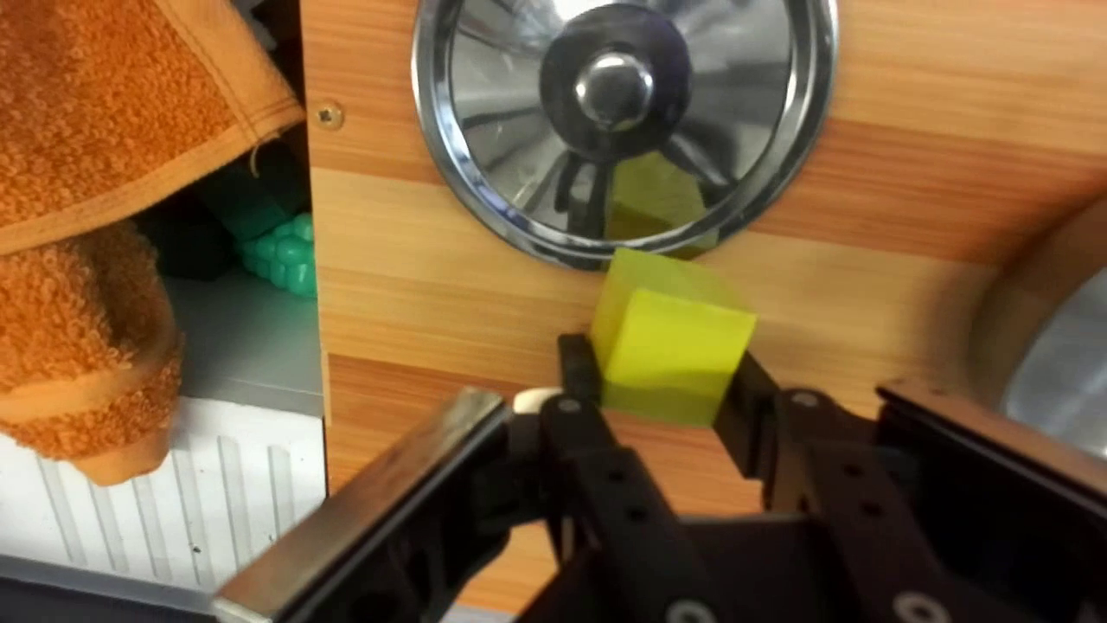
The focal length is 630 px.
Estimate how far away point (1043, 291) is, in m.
0.146
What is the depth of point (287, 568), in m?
0.081
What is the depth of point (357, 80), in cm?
16.5
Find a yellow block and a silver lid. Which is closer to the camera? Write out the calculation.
Yellow block: at (670, 355), depth ~ 14.6 cm
Silver lid: at (617, 203), depth ~ 16.9 cm
Compare the depths: 14.6 < 16.9
Closer: yellow block
